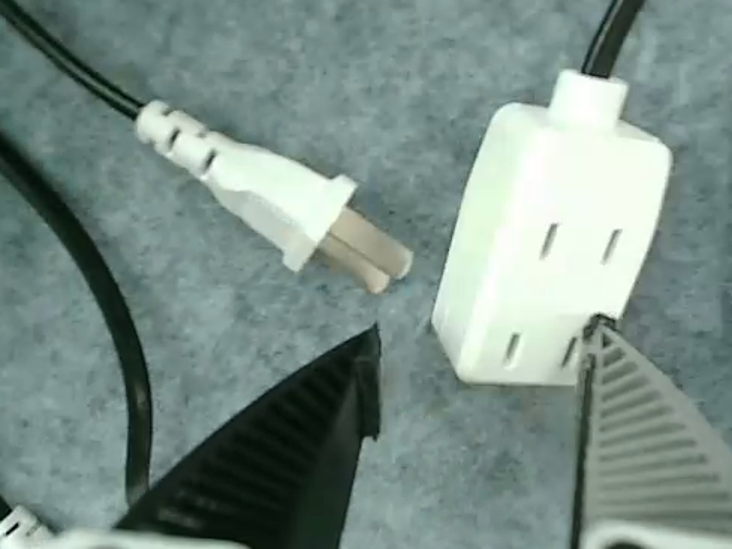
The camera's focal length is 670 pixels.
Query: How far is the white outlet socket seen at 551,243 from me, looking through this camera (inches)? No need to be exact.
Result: Estimated at 4 in.
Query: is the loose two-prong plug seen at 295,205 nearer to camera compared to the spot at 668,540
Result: no
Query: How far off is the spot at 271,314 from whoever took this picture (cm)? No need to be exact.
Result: 15 cm or so.
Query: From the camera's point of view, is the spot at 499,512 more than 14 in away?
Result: no
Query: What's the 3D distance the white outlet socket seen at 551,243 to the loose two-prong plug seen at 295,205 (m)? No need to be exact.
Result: Estimated: 0.04 m.
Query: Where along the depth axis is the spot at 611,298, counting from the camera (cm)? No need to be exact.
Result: It's 12 cm away.
